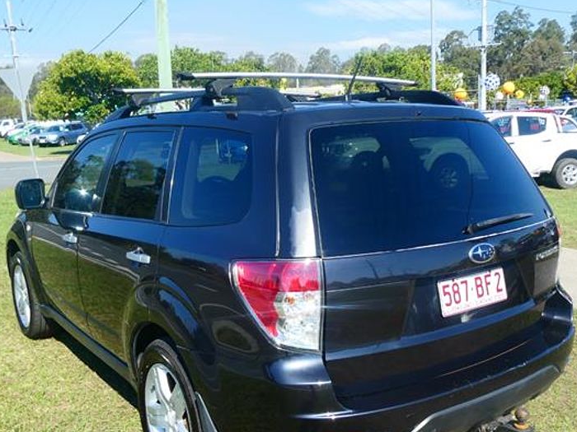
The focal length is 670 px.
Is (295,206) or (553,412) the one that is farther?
(553,412)

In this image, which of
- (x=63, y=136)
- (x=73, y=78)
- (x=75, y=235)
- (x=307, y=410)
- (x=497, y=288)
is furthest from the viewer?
(x=63, y=136)

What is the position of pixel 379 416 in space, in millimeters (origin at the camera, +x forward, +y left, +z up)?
(2417, -333, -735)

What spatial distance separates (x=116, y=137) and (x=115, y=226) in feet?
2.21

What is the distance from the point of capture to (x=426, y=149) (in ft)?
9.46

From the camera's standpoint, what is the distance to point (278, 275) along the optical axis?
7.90 ft

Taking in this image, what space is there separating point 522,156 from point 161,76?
308 inches

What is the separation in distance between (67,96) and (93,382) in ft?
121

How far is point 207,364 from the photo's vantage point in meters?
2.65

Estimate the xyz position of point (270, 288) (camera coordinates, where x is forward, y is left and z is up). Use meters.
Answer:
(2.42, 0.06, -0.26)

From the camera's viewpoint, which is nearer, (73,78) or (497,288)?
(497,288)

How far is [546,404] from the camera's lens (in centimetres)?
379

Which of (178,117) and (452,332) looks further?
(178,117)

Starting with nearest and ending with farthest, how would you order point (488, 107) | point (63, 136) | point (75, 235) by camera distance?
1. point (75, 235)
2. point (63, 136)
3. point (488, 107)

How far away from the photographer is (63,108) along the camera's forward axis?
38575 millimetres

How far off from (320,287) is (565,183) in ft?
43.1

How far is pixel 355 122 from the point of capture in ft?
8.99

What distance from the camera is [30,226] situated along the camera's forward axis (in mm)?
4960

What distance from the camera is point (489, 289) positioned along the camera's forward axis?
2.79 m

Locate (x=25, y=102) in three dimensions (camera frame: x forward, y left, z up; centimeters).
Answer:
(1353, 521, 224)

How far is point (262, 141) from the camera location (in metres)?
2.69

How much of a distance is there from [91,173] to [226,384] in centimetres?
212

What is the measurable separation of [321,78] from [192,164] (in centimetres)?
173
